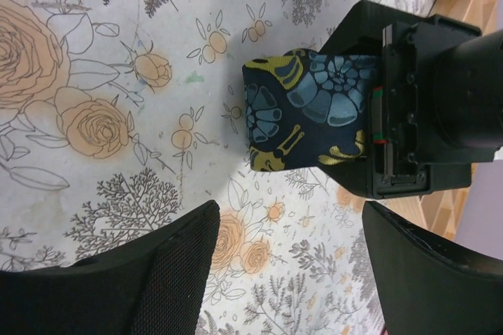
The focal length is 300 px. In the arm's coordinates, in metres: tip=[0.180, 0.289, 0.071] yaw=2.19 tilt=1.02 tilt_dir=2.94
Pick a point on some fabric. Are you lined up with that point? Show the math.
Fabric: pixel (308, 87)
Where the gripper would land if lowered vertically: (210, 183)
Error right in the picture ≈ 0.024 m
Error up in the picture ≈ 0.058 m
Picture right, in the arm's axes = (cos(yaw), sin(yaw)) = (cos(2.19), sin(2.19)) = (-0.580, 0.814)
Picture up, in the arm's axes = (-sin(yaw), cos(yaw)) = (-0.814, -0.580)
Move = error right * picture right + error up * picture up = 0.024 * (-0.580, 0.814) + 0.058 * (-0.814, -0.580) = (-0.061, -0.014) m
Target = tip + move = (0.180, 0.289) + (-0.061, -0.014) = (0.119, 0.275) m
Length of the move = sqrt((-0.061)^2 + (-0.014)^2) = 0.063 m
Lined up (within 0.02 m)? 0.063 >= 0.02, so no
